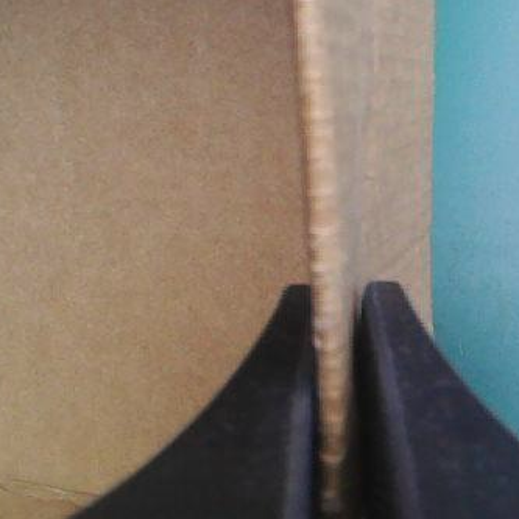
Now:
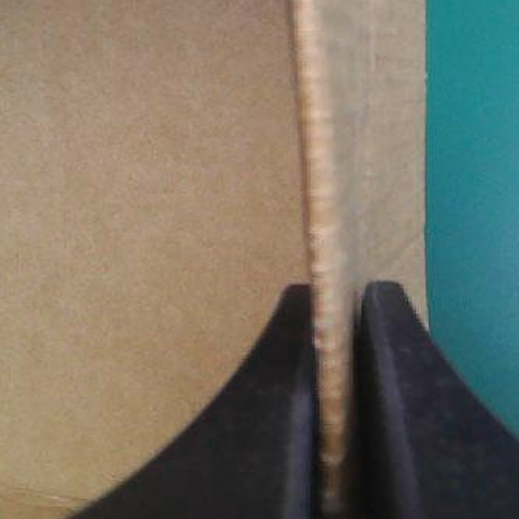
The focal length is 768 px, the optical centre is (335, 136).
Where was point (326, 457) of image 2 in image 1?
on the gripper
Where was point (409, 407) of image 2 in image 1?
on the gripper
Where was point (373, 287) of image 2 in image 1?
on the gripper
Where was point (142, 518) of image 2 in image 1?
on the gripper
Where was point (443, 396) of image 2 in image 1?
on the gripper
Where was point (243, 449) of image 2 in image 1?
on the gripper
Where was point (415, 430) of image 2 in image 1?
on the gripper
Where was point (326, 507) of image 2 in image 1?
on the gripper
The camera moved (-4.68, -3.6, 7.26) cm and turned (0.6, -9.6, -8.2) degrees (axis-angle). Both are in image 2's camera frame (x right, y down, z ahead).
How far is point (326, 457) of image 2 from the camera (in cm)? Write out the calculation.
In image 1: it moves with the camera, so can't triangulate
Depth by eye ~ 10.2 cm
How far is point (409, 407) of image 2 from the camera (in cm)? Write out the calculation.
In image 1: it moves with the camera, so can't triangulate
Depth by eye ~ 8.3 cm
